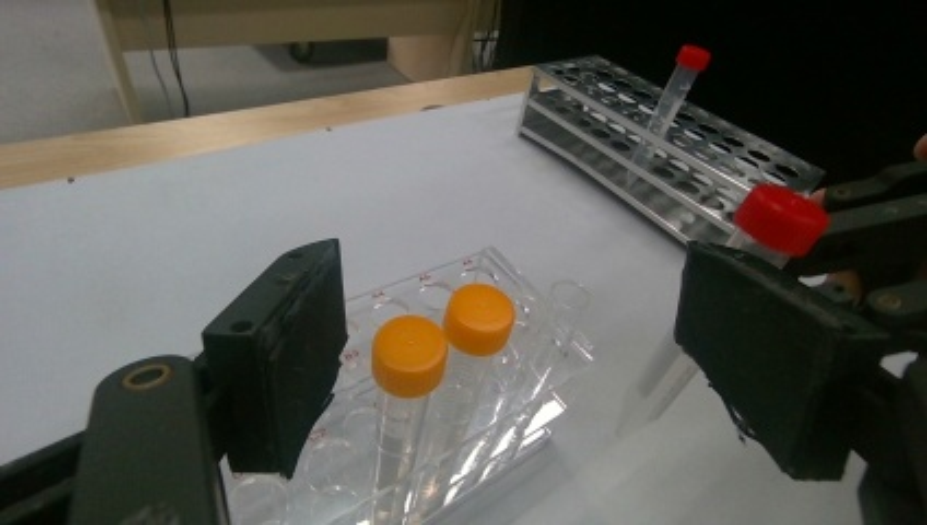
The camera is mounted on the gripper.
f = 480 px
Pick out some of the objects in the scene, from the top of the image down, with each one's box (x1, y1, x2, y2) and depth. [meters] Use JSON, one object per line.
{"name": "clear uncapped test tube", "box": [632, 44, 711, 168], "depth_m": 0.342}
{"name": "metal test tube rack", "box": [518, 57, 824, 243], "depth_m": 0.462}
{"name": "clear uncapped test tube", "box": [619, 184, 829, 435], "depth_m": 0.125}
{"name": "clear plastic tube rack", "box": [225, 247, 592, 525], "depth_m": 0.149}
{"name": "clear uncapped test tube", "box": [470, 280, 592, 483], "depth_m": 0.208}
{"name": "clear uncapped test tube", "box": [409, 282, 516, 523], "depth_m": 0.139}
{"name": "clear uncapped test tube", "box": [372, 315, 448, 525], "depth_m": 0.126}

